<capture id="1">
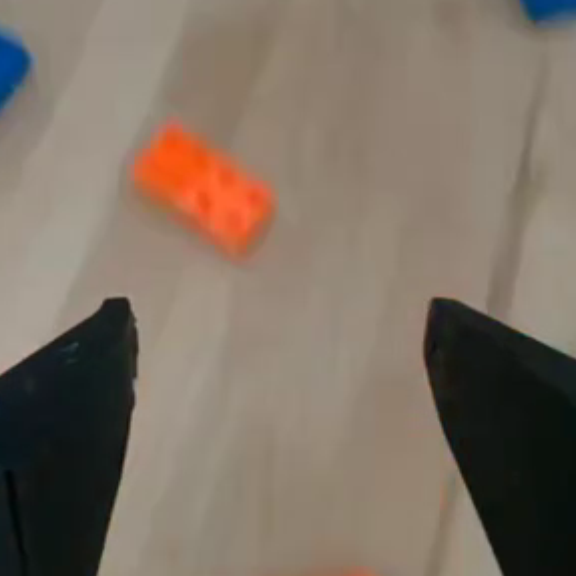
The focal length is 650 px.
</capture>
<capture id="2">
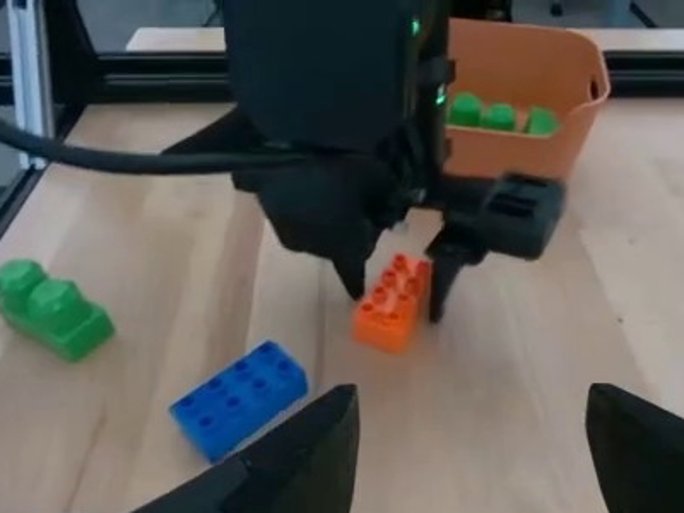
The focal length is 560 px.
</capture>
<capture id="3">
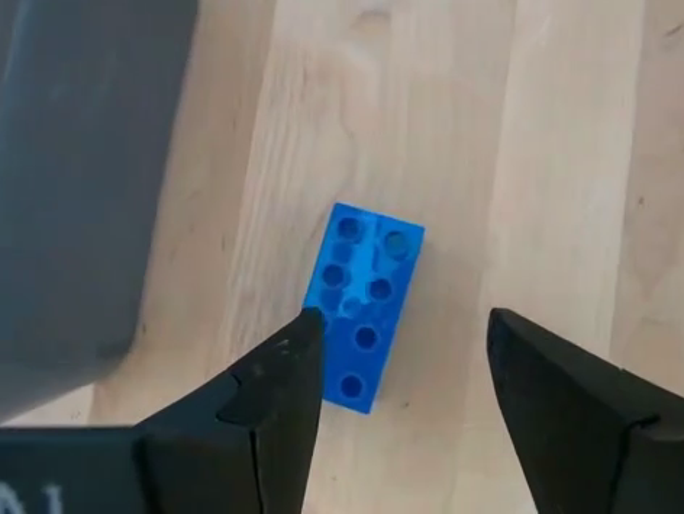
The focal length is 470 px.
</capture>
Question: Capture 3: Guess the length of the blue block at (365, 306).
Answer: approximately 62 mm

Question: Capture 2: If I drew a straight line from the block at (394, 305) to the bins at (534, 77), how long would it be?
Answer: approximately 305 mm

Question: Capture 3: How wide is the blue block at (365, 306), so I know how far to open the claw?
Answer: approximately 31 mm

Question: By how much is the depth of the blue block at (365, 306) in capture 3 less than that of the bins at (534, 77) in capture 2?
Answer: 359 mm

